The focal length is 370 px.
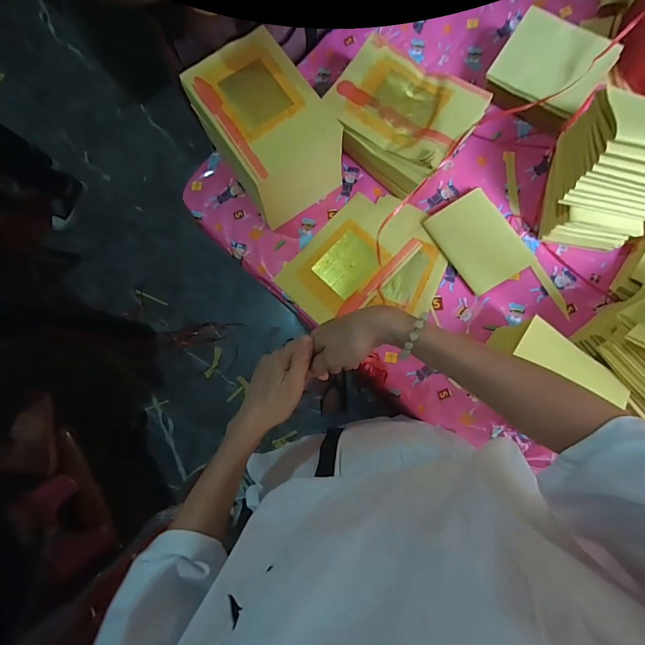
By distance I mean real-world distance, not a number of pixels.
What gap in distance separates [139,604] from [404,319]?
0.32 metres

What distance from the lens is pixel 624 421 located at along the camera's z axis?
0.29m

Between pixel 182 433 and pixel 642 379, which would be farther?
pixel 182 433

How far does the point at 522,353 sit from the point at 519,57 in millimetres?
507

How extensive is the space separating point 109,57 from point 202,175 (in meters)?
1.21

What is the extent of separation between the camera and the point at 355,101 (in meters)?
0.61

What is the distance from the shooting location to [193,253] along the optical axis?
1517mm

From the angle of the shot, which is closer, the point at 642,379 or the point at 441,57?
the point at 642,379

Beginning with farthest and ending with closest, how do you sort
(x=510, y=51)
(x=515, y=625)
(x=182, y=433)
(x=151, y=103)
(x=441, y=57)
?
1. (x=151, y=103)
2. (x=182, y=433)
3. (x=441, y=57)
4. (x=510, y=51)
5. (x=515, y=625)

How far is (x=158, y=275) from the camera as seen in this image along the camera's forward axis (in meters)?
1.52

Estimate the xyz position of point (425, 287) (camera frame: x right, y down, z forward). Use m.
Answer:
(0.183, -0.061, 0.650)

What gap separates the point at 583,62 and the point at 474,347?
1.924 feet

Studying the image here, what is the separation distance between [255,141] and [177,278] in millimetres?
1086

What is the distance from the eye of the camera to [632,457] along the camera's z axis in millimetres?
267

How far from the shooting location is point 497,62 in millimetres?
630

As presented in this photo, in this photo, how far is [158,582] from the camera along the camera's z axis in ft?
1.01

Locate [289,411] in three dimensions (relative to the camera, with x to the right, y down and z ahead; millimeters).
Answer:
(-36, 97, 401)

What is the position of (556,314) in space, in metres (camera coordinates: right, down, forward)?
(0.395, -0.014, 0.623)

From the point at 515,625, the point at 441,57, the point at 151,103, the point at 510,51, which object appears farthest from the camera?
the point at 151,103

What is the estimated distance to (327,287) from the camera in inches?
26.17

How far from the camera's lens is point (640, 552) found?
0.22 metres

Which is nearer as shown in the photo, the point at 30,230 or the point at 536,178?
the point at 536,178

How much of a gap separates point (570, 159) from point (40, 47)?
6.590 ft
